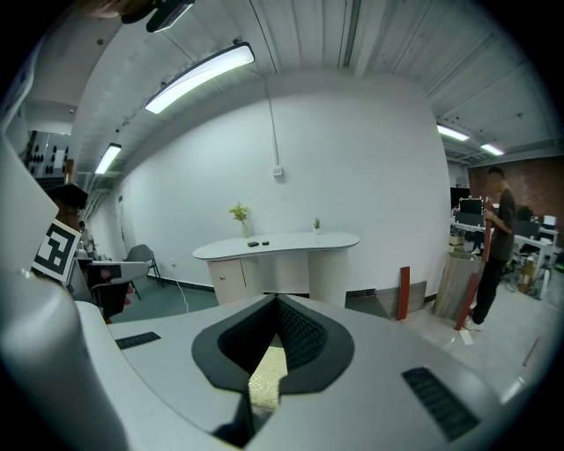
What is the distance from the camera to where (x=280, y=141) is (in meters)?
1.13

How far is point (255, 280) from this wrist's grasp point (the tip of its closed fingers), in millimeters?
920

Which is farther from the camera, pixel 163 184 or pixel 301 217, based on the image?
pixel 163 184

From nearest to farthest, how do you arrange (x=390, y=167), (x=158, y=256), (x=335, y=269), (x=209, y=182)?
(x=335, y=269)
(x=390, y=167)
(x=209, y=182)
(x=158, y=256)

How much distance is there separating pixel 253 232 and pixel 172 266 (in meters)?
1.52

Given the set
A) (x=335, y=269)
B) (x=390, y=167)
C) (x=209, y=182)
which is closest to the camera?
(x=335, y=269)

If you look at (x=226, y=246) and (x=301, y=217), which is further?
(x=301, y=217)

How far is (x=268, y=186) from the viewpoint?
122.1cm

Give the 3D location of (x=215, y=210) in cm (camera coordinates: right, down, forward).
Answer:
(-69.8, -20.7, 136.2)

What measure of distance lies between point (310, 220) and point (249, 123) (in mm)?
1167

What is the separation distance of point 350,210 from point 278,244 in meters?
0.73

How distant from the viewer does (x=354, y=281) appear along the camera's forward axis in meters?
1.21

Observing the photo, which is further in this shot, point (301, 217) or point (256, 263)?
point (301, 217)

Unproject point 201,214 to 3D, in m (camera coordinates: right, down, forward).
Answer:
(-0.902, -0.168, 1.404)

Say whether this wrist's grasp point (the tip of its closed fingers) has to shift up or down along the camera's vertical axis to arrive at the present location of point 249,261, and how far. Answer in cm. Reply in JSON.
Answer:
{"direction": "down", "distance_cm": 17.0}

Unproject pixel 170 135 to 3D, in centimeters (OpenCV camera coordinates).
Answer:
(-152.7, -131.6, 131.8)

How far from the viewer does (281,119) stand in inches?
42.72

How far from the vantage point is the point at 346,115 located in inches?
37.99

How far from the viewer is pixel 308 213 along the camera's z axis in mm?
1193

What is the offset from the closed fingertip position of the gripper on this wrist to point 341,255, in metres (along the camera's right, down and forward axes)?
(0.392, 0.115, 0.672)

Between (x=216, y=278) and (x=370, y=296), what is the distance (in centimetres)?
149.3

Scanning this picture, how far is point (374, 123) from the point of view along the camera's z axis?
924mm

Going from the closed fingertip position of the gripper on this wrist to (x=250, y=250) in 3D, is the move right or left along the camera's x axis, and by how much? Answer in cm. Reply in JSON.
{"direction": "left", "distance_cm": 17.4}

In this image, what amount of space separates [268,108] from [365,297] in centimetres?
220.3

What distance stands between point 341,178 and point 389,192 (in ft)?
1.59

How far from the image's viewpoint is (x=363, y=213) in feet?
3.59

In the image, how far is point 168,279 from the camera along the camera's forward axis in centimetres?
174.8
